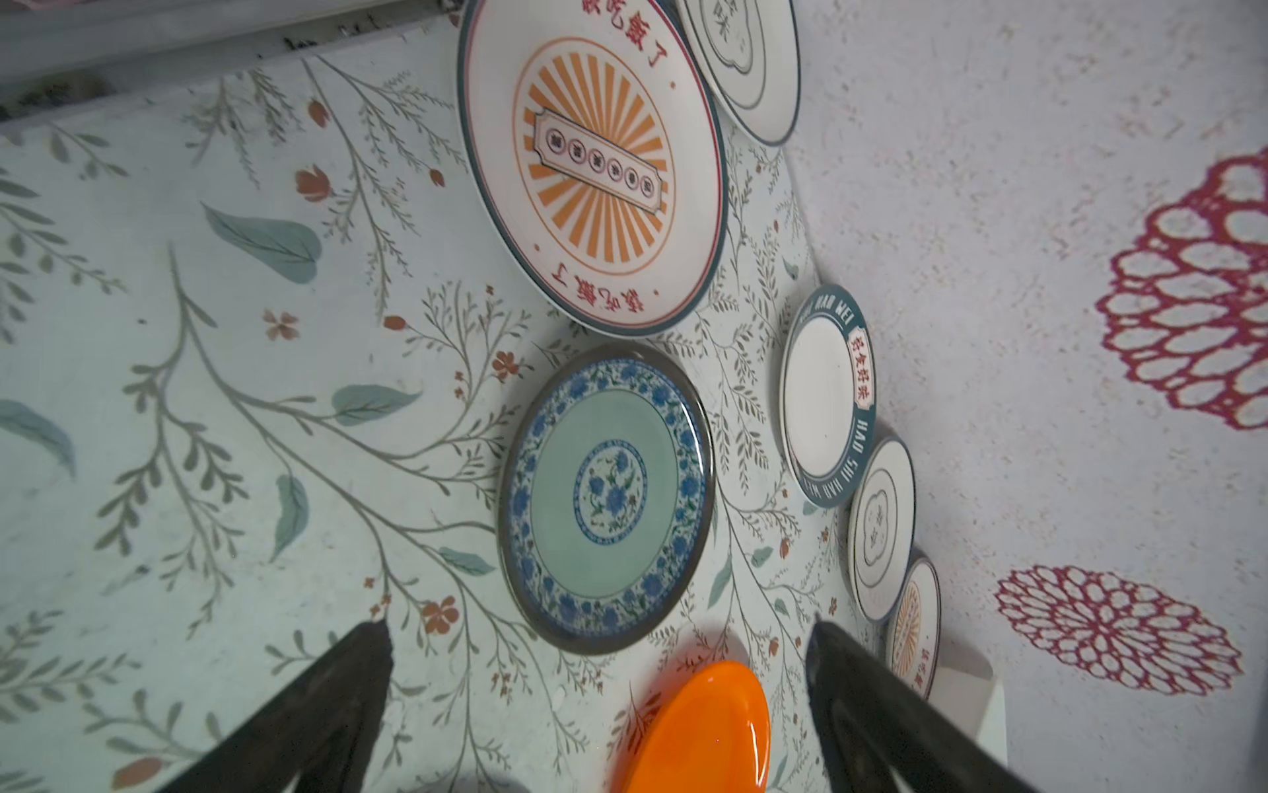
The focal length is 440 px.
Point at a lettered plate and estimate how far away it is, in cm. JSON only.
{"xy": [829, 370], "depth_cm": 40.9}
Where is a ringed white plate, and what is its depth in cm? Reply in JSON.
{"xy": [592, 133], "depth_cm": 23.6}
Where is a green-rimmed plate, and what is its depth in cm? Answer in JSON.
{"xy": [605, 510], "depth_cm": 24.4}
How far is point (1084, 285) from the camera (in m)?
0.327
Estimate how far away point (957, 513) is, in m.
0.504
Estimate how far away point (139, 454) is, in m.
0.135
